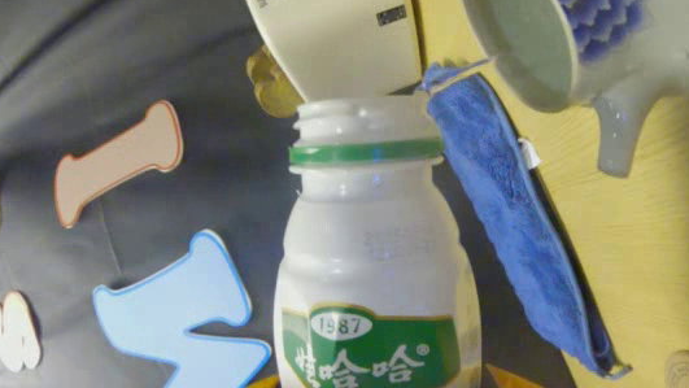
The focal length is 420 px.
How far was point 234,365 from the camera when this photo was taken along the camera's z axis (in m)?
0.534

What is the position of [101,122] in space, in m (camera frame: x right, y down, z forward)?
(-0.450, -0.148, 0.665)

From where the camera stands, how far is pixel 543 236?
32.4 centimetres

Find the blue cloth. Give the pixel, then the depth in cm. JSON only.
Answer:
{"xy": [517, 223], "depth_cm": 35.0}

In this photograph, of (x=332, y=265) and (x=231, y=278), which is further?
(x=231, y=278)

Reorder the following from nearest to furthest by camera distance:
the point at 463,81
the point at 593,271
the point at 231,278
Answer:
the point at 593,271 < the point at 463,81 < the point at 231,278

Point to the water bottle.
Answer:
(376,321)

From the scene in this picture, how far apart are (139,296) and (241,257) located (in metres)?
0.201

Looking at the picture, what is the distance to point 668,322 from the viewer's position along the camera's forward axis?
204 millimetres

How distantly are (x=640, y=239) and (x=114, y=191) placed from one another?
72.1 centimetres

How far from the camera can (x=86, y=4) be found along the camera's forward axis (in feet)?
2.278

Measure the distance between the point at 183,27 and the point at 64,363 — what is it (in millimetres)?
760

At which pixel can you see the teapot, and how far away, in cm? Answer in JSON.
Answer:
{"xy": [588, 16], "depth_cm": 8.0}

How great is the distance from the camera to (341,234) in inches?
3.82

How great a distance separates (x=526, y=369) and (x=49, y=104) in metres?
1.032

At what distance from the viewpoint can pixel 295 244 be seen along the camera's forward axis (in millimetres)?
104

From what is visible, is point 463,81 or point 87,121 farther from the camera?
point 87,121

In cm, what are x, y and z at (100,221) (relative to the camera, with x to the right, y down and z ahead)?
(-42.8, 5.3, 63.6)

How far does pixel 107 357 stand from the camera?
59.4 cm

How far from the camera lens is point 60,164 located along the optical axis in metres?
0.683
